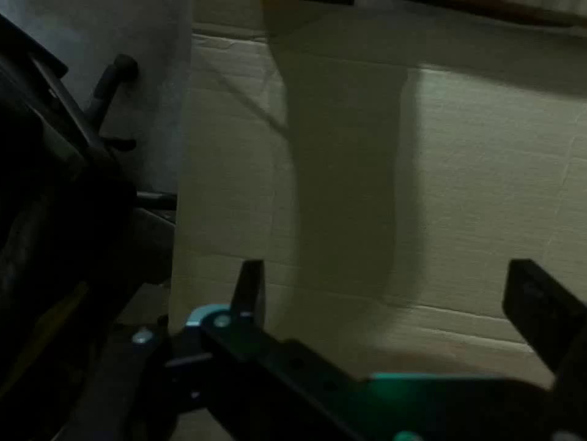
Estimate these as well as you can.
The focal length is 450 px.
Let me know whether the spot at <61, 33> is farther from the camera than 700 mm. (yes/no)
yes
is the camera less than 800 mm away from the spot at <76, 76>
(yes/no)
no
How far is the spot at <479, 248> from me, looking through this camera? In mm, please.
489 mm
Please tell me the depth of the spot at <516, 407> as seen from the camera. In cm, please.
8.7 cm
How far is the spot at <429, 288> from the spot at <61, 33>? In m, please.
1.338 m
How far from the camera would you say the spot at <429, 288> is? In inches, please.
19.8 in
